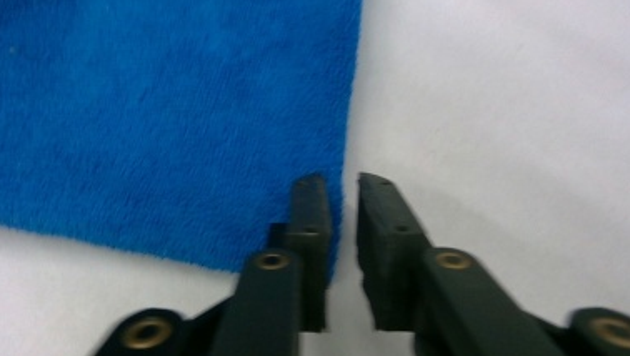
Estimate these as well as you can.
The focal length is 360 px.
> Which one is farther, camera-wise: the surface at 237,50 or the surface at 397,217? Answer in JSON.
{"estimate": "surface at 237,50"}
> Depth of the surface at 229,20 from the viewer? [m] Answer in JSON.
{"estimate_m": 0.136}
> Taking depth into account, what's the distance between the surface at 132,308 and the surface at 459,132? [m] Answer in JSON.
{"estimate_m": 0.127}
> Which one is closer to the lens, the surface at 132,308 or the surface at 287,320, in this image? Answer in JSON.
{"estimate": "surface at 287,320"}
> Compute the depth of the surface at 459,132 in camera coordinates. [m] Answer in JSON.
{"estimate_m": 0.132}
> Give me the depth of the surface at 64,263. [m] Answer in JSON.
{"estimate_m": 0.123}
